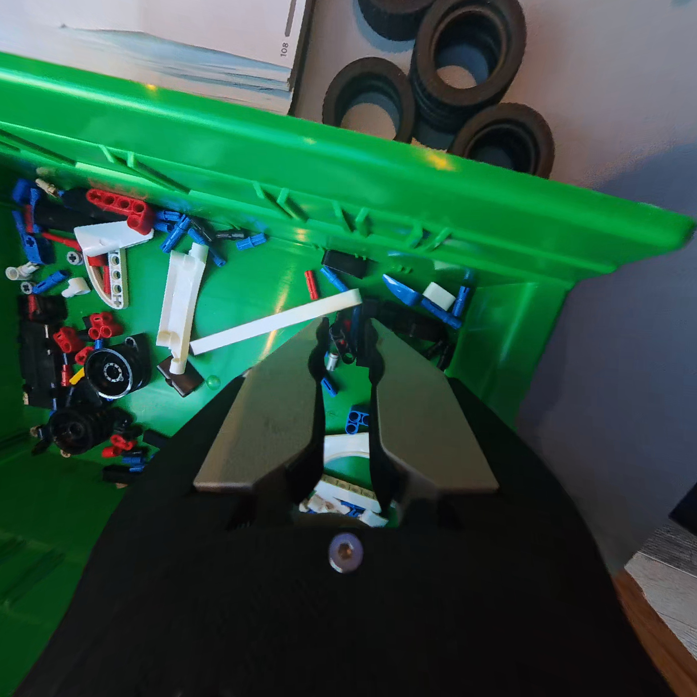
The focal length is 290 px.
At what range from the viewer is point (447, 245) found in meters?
0.095

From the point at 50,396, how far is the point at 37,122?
17.7 centimetres

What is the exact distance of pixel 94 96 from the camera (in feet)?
0.196

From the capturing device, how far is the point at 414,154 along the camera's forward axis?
0.055 m

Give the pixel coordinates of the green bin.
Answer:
[339,177]

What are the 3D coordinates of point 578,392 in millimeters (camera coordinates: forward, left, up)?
(160, -126, -24)

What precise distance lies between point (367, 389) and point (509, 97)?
0.158 metres

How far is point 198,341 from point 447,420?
5.73 inches

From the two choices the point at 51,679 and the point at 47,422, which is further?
the point at 47,422

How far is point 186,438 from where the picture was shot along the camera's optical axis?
0.243 ft

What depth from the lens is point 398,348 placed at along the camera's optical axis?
0.354 feet

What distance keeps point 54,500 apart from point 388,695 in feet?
0.782

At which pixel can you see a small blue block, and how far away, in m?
[356,418], 0.169 m

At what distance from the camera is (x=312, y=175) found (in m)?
0.068

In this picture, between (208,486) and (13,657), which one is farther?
(13,657)

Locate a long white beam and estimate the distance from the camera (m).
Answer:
(271, 324), 0.160 m

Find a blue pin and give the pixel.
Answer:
(329,386)

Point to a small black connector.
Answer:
(341, 341)

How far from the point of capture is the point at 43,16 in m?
0.144

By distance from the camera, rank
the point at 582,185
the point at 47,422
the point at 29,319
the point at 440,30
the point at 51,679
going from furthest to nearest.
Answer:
the point at 47,422 > the point at 29,319 > the point at 582,185 > the point at 440,30 > the point at 51,679

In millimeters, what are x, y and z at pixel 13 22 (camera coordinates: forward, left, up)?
(146, 168, 163)

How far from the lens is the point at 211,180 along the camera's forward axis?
91 mm
